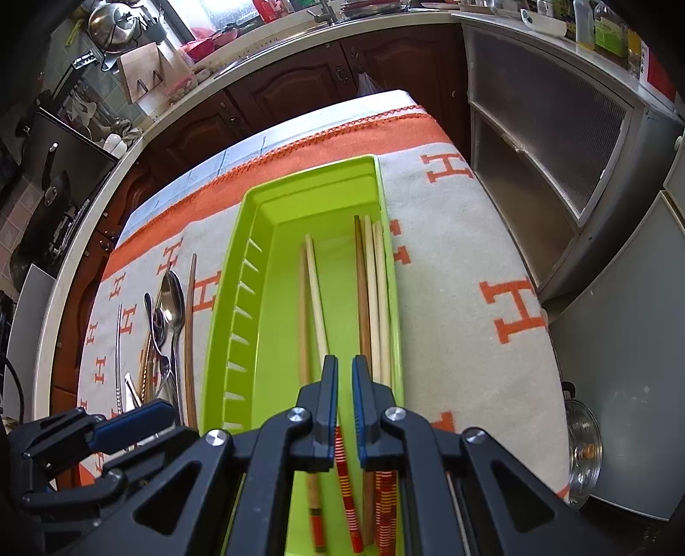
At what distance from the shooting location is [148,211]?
417mm

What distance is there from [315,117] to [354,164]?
244 millimetres

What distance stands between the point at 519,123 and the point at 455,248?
0.579m

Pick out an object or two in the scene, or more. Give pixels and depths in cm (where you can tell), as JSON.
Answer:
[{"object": "steel pot lid", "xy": [584, 453]}, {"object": "lime green tray", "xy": [256, 256], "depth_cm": 20.6}]

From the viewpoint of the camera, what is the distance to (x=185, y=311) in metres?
0.231

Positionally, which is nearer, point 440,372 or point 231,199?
point 440,372

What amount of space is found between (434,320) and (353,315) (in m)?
0.053

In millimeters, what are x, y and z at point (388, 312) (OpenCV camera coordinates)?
(28, 11, 163)

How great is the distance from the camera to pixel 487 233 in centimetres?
17.4

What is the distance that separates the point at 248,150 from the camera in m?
0.358

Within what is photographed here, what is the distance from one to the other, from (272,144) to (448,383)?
15.07 inches

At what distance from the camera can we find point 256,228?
0.695ft

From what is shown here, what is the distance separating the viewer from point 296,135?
330 millimetres

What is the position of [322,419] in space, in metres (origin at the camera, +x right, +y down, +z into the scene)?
(-0.007, 0.040, 0.076)

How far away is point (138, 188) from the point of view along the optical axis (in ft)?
1.932

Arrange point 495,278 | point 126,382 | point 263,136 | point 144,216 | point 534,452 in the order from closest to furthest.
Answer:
point 534,452, point 495,278, point 126,382, point 263,136, point 144,216

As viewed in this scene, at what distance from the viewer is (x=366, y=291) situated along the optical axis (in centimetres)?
17.6

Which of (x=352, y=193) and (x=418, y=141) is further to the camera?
(x=418, y=141)
